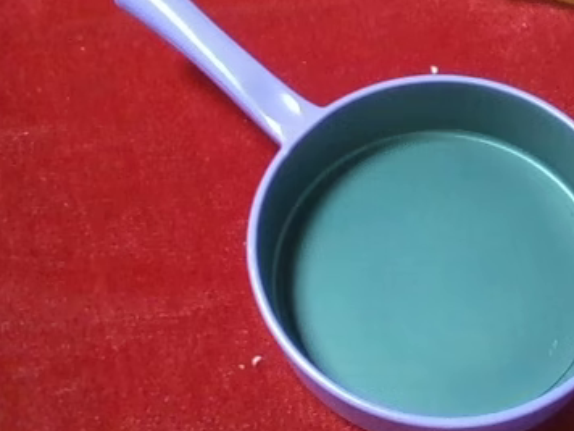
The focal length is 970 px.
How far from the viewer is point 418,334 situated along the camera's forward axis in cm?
37.1

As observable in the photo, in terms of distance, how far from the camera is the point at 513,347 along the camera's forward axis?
0.364 m

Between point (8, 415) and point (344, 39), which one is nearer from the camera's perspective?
point (8, 415)

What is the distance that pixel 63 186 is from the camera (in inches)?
16.72

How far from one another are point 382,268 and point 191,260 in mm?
78

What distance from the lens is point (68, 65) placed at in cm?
45.6

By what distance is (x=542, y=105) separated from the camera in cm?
37.5

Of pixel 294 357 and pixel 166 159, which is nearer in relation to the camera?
pixel 294 357

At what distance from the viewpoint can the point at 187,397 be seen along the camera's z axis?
374 millimetres

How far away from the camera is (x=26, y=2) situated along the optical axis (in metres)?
0.476

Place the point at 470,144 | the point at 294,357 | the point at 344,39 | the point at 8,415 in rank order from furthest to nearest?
the point at 344,39
the point at 470,144
the point at 8,415
the point at 294,357

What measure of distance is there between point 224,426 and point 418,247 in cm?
10.1

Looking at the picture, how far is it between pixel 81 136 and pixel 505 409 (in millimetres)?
215

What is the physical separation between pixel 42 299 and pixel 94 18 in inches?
5.64

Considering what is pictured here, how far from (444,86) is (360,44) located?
0.070 m

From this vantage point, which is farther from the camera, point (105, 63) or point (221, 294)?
point (105, 63)

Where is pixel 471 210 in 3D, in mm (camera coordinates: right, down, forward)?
(75, -2, 395)

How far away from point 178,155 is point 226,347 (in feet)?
0.301

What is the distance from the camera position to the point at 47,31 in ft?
1.532

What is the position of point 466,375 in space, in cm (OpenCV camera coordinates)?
(6.6, 5.9, 36.0)

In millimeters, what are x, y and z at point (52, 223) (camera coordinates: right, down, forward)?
(-97, 3, 416)

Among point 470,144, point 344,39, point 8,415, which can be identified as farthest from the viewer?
point 344,39

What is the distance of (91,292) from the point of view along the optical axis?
0.399 meters
